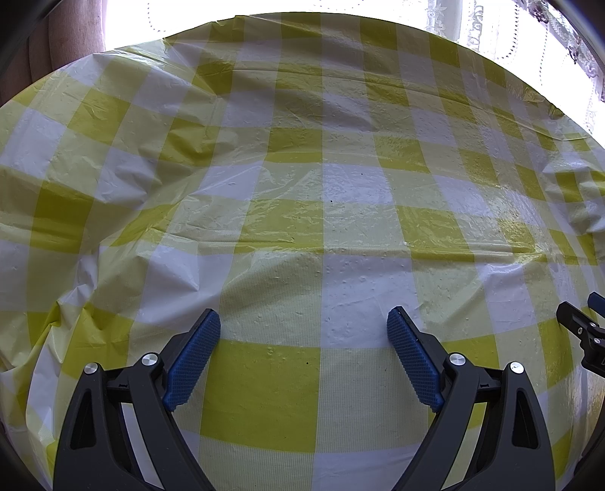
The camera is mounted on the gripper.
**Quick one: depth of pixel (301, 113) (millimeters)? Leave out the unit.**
233

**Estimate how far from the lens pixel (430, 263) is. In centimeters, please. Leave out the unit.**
14.0

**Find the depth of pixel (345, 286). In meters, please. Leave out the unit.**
0.132

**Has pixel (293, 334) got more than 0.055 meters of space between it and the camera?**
yes

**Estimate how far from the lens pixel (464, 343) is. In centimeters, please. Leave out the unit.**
10.6

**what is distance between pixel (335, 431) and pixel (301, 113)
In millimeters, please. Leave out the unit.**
284

